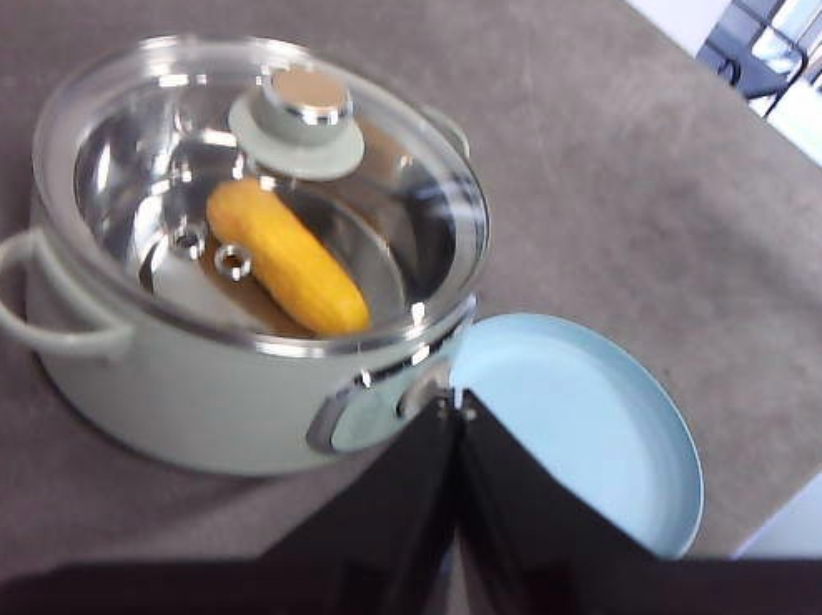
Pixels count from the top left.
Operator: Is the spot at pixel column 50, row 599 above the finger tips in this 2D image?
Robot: no
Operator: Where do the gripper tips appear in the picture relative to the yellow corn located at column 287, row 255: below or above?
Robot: below
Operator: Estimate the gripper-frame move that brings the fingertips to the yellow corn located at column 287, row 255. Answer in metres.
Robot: 0.100 m left; 0.082 m down; 0.308 m forward
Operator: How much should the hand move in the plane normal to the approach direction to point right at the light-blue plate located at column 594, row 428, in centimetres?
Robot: 9.9 cm right; 22.6 cm down
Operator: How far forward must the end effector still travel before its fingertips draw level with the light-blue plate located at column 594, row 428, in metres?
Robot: approximately 0.344 m
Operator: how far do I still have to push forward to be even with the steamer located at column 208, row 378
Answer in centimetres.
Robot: approximately 18.9 cm
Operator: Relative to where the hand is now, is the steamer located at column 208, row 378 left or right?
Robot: left
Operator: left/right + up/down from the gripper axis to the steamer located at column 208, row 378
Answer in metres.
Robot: 0.112 m left; 0.098 m down
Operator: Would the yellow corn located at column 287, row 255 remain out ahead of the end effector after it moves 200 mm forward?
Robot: yes
